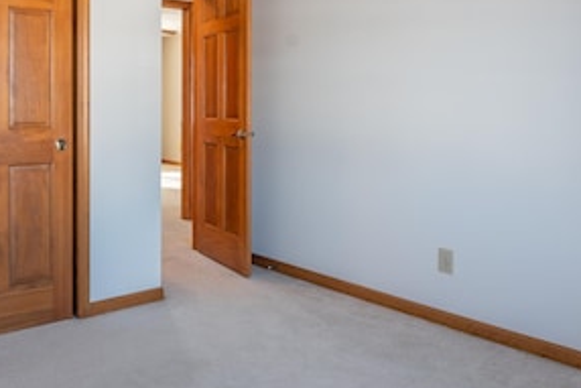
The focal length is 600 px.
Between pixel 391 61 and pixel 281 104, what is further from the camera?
pixel 281 104

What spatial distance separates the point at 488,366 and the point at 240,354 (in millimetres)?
1140

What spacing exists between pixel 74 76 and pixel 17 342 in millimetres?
1425

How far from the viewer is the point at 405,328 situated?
349 cm

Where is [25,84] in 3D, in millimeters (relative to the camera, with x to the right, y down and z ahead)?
(-1415, -582, 2979)

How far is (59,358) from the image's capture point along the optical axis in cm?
282

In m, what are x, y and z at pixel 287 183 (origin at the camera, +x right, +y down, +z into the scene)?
(-0.05, -0.09, 4.37)

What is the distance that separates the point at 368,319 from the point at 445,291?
45 cm

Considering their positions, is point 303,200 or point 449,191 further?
point 303,200

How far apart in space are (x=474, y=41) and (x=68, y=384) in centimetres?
262

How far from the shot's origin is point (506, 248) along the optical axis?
10.9 ft

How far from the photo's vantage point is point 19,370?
266cm

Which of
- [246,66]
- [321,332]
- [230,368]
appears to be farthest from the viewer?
[246,66]

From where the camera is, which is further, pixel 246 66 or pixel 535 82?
pixel 246 66

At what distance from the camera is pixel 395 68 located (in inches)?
143

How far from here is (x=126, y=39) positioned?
3.35 meters

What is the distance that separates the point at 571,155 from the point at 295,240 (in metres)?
1.91

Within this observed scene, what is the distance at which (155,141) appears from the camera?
359 centimetres

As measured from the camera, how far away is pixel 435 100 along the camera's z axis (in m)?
3.49

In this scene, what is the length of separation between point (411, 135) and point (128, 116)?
65.4 inches

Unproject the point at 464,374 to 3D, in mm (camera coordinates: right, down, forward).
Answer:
(741, 777, 2946)

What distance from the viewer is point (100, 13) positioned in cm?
320

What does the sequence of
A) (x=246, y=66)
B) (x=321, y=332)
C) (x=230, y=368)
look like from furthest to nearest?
(x=246, y=66) → (x=321, y=332) → (x=230, y=368)
